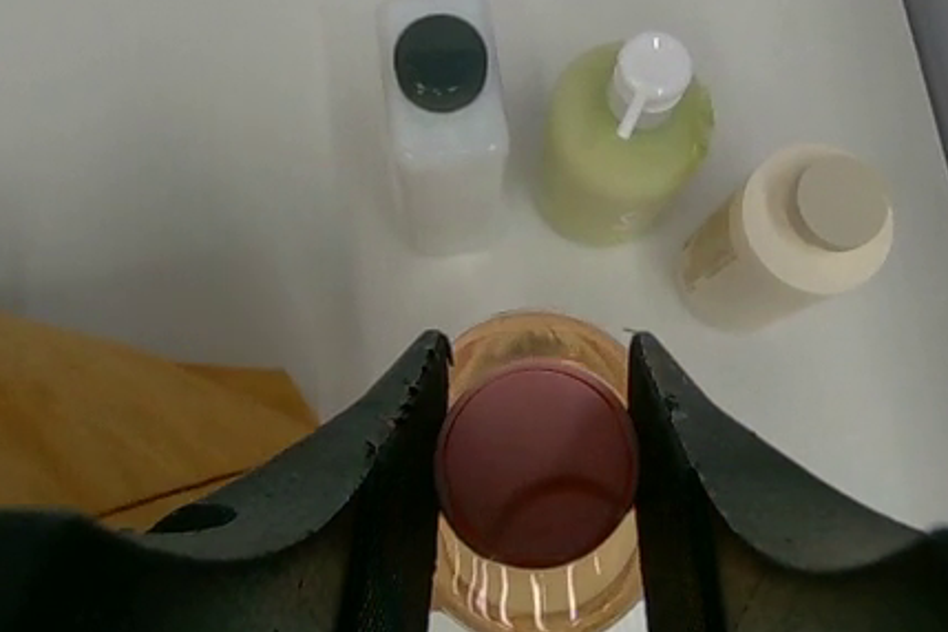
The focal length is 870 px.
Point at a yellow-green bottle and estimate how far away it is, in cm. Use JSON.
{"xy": [633, 116], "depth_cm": 33.8}
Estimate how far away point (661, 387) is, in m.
0.117
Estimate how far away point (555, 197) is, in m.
0.449
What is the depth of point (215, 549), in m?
0.063
